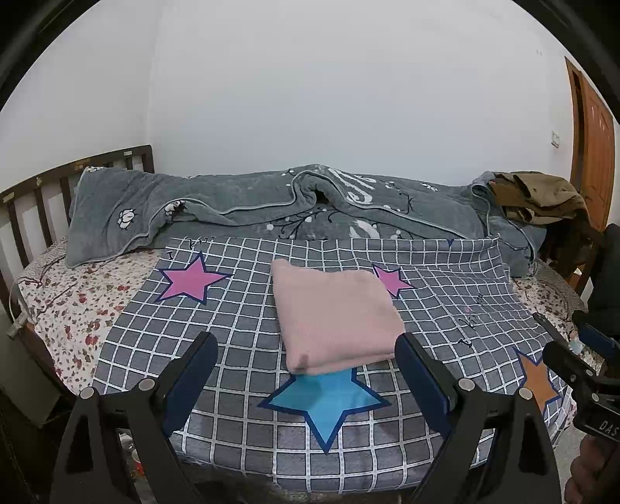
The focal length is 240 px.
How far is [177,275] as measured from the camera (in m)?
0.509

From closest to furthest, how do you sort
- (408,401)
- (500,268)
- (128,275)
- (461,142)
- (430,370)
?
(430,370), (408,401), (128,275), (500,268), (461,142)

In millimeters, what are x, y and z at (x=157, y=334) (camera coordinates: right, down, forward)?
(-263, 114, 350)

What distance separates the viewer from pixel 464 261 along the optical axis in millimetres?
624

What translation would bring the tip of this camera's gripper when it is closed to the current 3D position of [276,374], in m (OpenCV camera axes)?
(-0.043, 0.115, 0.188)

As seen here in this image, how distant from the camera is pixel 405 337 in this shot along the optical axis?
0.344 ft

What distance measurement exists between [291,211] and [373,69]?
0.770 m

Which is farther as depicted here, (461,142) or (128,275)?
(461,142)

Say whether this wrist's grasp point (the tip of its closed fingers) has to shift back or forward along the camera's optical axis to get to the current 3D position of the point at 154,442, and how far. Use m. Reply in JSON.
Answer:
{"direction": "back", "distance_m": 0.086}

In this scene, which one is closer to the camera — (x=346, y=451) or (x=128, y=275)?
(x=346, y=451)

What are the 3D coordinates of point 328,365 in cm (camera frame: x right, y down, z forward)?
(3.1, 13.3, 31.4)

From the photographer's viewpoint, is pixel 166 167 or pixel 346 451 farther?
pixel 166 167

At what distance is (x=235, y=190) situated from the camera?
702 millimetres

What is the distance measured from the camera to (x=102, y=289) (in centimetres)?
43.6

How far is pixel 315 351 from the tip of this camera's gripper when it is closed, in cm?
18.4

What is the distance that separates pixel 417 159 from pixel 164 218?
3.321ft

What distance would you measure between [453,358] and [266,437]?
0.320 metres

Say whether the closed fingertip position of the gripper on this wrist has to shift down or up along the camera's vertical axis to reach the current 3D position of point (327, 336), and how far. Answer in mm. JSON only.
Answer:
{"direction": "down", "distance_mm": 55}

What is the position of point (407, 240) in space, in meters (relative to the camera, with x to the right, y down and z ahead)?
(0.289, -0.085, 0.639)

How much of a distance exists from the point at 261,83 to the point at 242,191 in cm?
57.6

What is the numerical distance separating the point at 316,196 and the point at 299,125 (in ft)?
1.503

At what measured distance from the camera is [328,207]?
68.5 cm

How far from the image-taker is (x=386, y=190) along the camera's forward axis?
758 mm

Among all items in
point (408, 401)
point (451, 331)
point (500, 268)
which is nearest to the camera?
point (408, 401)

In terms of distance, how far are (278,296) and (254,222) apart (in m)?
0.325

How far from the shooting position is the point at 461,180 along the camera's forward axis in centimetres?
90.6

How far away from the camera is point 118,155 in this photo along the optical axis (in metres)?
0.717
